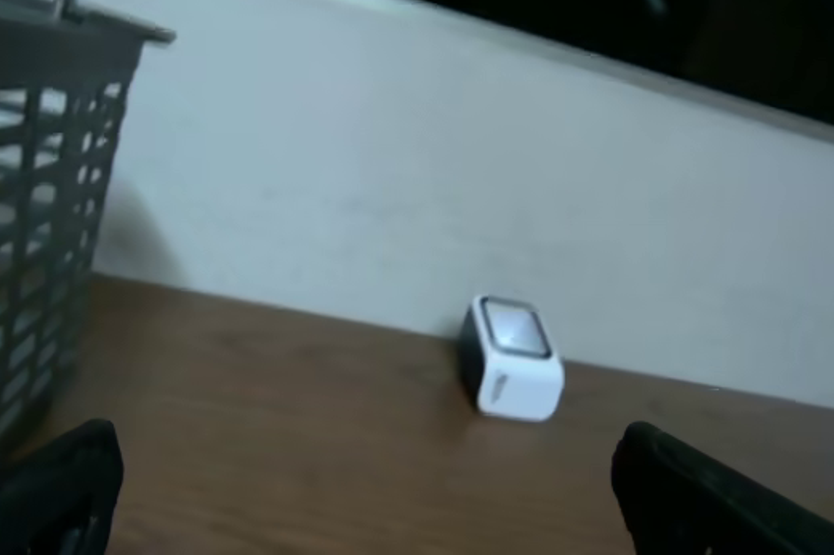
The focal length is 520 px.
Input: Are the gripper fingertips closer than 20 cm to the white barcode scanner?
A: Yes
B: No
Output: B
